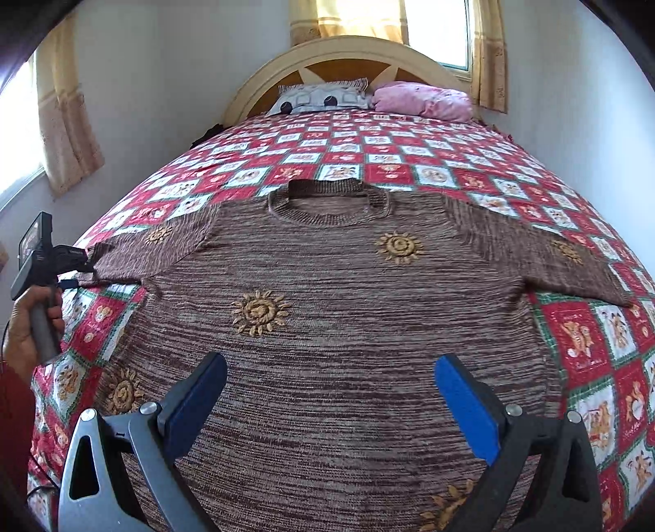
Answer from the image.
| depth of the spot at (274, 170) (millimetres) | 480 |
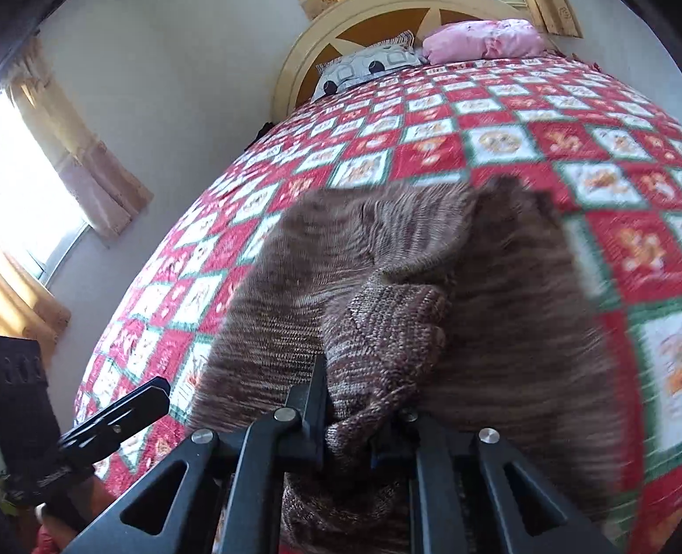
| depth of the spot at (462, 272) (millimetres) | 124 |
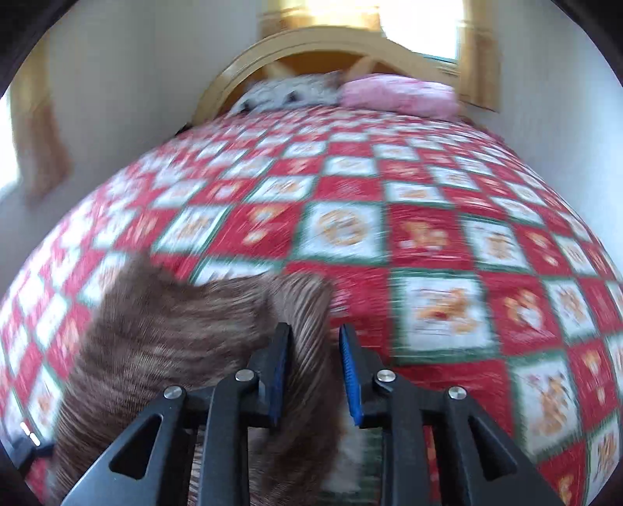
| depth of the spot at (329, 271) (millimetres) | 207 |
